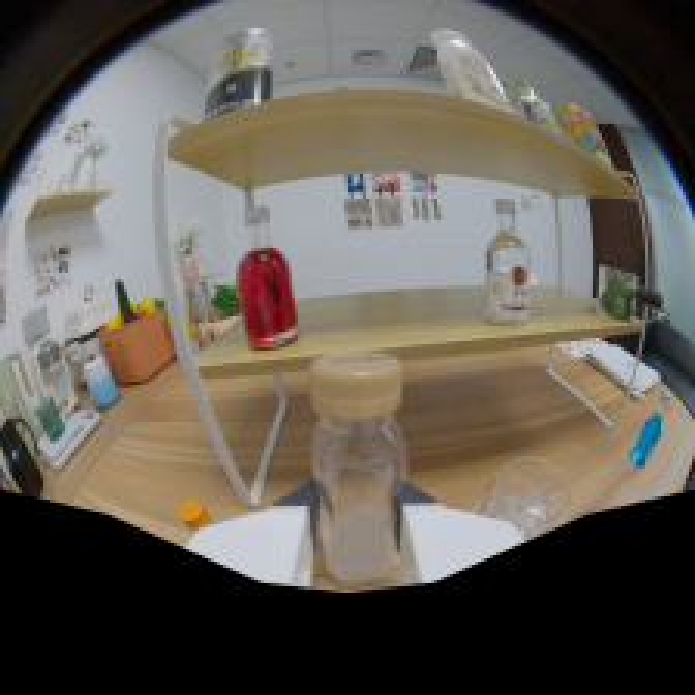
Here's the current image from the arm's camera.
Q: Give the 3D distance separating the red bottle at x=268, y=293 and the bench at x=451, y=411. Use meters.
A: about 0.293 m
Q: Give the 3D distance separating the point at x=302, y=200 and the small orange cap at x=190, y=510. Use meters.
A: about 2.016 m
Q: Give the 3D distance separating the point at x=221, y=234 and the point at x=345, y=408. Use meters.
A: about 2.093 m
Q: Give the 3D distance separating the point at x=277, y=169 and the point at x=414, y=513. Use meters.
A: about 0.305 m
Q: Give the 3D distance separating the point at x=277, y=408 and the point at x=420, y=305. Use meters.
A: about 0.266 m
Q: depth check: the red bottle at x=268, y=293 vs the small orange cap at x=190, y=510, which is farther
A: the red bottle
